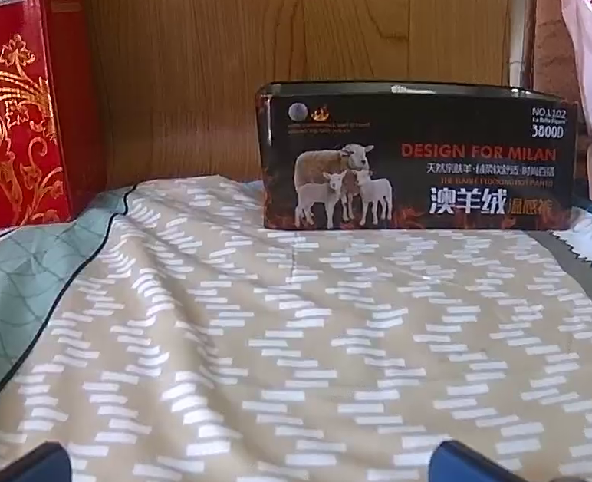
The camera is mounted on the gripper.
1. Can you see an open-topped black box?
yes
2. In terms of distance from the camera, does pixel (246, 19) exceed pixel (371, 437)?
yes
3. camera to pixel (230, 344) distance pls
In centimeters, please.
23.1
